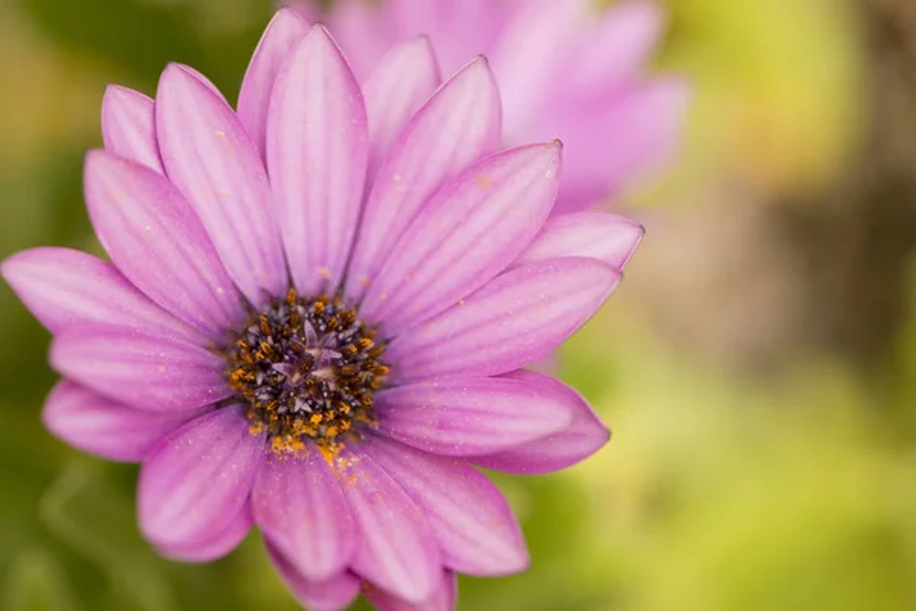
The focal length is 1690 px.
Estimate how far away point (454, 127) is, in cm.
14.3
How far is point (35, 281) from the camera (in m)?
0.131
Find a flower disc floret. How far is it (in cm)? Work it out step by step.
Position in the image: (306, 371)
Edge pixels: (246, 326), (374, 423)
Size in pixels = √((374 - 246)² + (423 - 326)²) = 161 px
Physical size ≈ 1.5 cm
Depth = focal length · physical size / size in pixels = 1690 · 1.5 / 161 = 15.7 cm
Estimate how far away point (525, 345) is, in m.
0.141
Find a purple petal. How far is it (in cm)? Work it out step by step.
Position in the image: (316, 161)
Edge pixels: (316, 26), (316, 292)
Size in pixels = 292 - 26 = 266 px
Physical size ≈ 2.3 cm
Depth = focal length · physical size / size in pixels = 1690 · 2.3 / 266 = 14.6 cm
